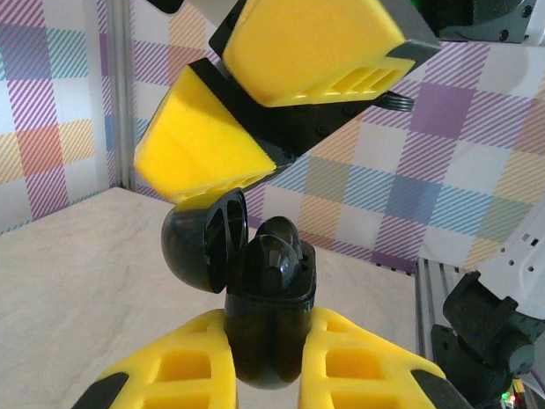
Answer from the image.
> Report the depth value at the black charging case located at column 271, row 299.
0.070m
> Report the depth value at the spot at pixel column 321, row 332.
0.074m
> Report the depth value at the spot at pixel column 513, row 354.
0.349m
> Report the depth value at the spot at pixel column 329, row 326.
0.080m
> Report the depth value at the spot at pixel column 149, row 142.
0.108m
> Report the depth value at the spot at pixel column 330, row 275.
0.627m
